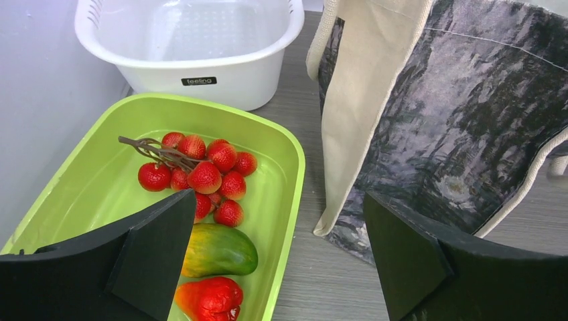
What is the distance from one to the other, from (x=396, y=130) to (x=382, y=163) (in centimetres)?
4.4

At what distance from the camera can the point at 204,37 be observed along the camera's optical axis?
0.558 meters

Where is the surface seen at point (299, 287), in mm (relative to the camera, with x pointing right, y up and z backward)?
(20, -162, -370)

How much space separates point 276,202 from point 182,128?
0.597ft

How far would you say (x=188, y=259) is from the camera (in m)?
0.326

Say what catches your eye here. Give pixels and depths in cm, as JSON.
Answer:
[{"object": "green-yellow oval fruit", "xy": [218, 251], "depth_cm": 33.3}, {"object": "red fruit", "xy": [211, 297], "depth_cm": 30.7}]

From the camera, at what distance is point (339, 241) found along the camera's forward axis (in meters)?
0.390

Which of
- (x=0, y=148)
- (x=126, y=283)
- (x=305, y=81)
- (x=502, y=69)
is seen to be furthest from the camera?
(x=305, y=81)

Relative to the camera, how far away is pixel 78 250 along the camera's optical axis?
0.230 feet

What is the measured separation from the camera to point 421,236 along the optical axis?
8.8 cm

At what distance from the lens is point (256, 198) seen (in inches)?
16.29

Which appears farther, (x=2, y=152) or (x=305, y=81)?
(x=305, y=81)

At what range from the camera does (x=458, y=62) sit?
0.219m

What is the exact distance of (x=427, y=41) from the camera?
211mm

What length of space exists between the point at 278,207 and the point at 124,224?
312mm

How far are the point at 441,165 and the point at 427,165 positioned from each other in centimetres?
1.3

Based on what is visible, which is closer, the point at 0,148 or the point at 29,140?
the point at 0,148

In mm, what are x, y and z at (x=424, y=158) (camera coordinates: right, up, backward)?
(137, 3, -281)
